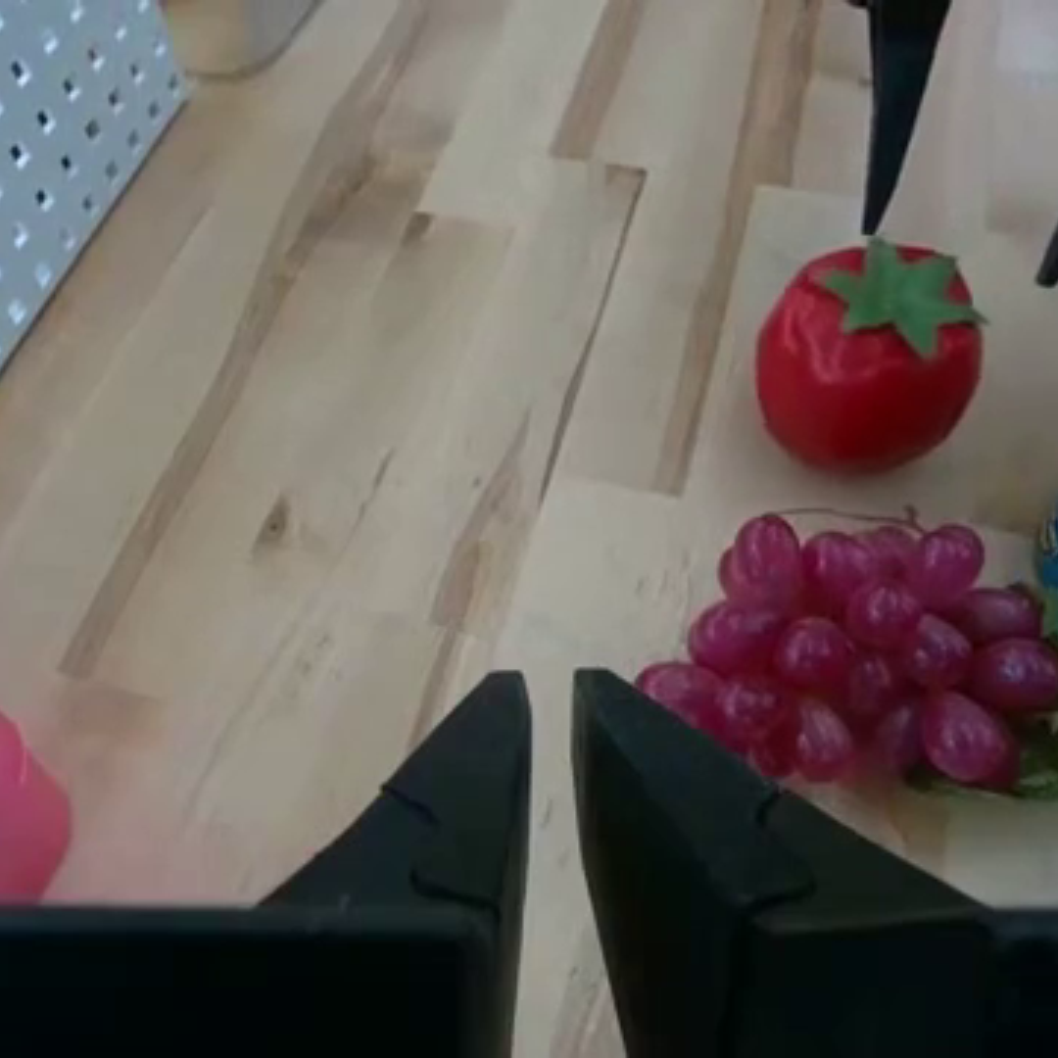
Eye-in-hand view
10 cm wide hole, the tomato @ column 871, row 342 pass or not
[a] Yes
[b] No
[a] Yes
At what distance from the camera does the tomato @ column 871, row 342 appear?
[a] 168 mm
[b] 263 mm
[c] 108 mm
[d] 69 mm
[b] 263 mm
